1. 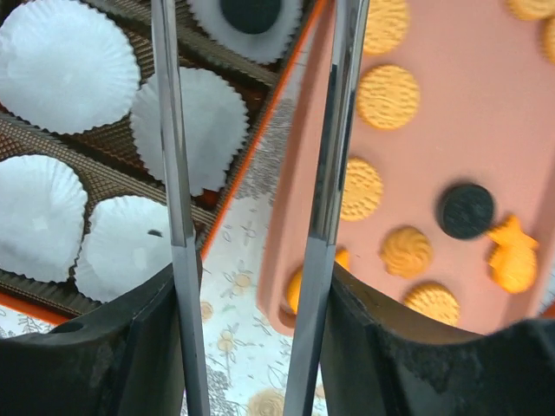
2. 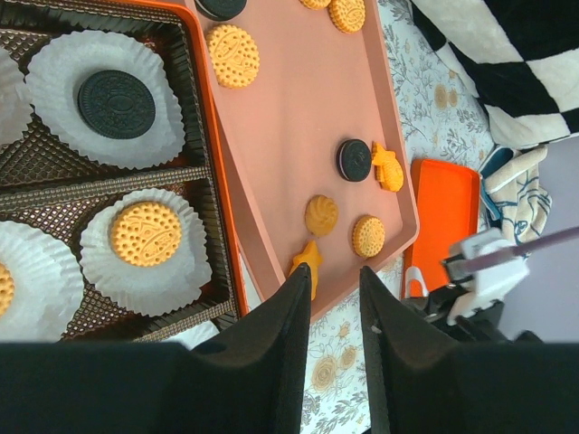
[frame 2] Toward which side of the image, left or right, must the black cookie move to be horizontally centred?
right
